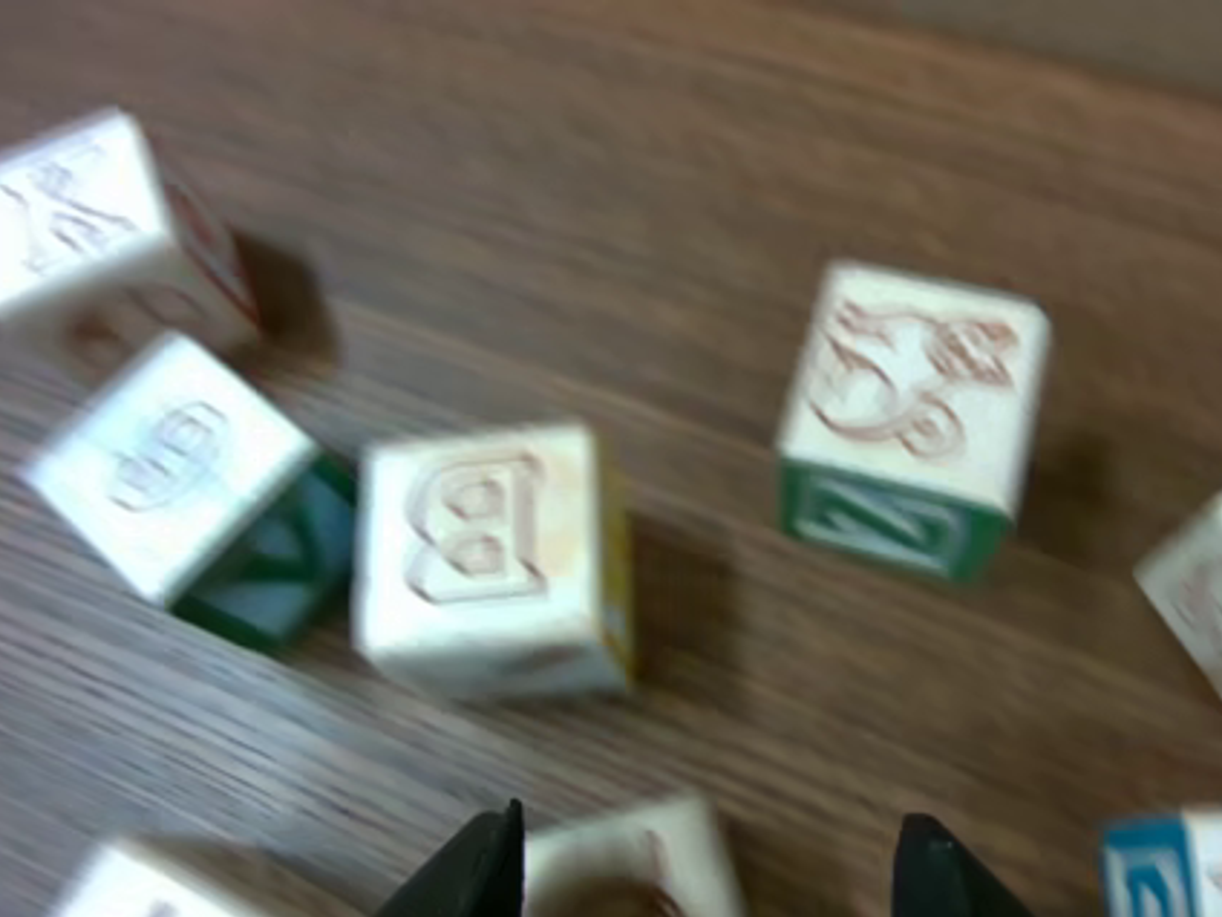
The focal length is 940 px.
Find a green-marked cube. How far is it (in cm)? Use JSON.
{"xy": [912, 402], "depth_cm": 12.1}
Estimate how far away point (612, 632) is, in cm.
12.2
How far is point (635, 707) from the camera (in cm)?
14.0
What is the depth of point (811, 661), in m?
0.14
